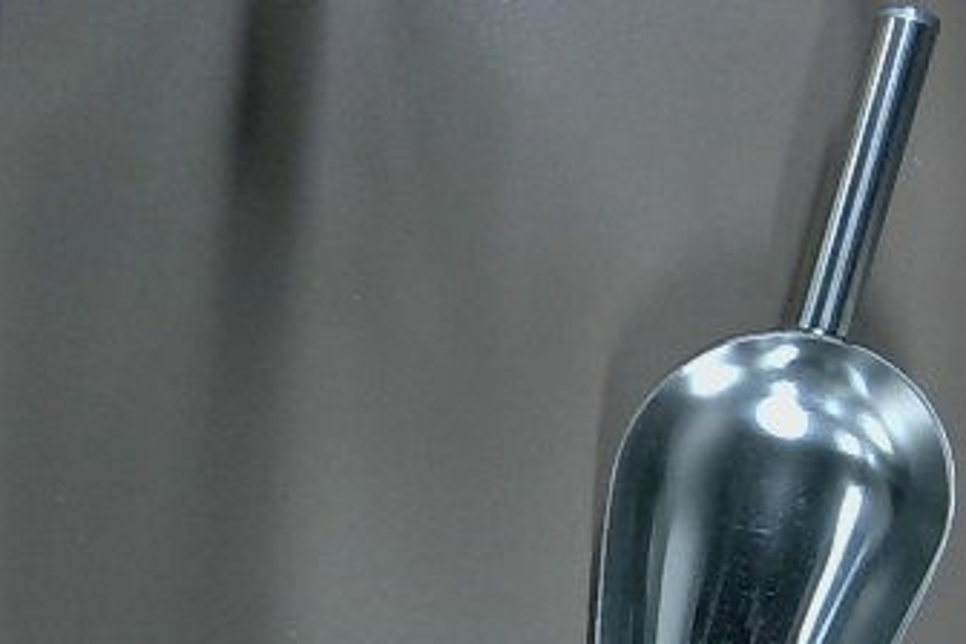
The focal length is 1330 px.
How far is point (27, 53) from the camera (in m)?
0.418
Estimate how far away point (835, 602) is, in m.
0.388
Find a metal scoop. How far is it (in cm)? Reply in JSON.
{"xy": [780, 507], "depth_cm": 38.7}
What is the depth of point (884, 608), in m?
0.385
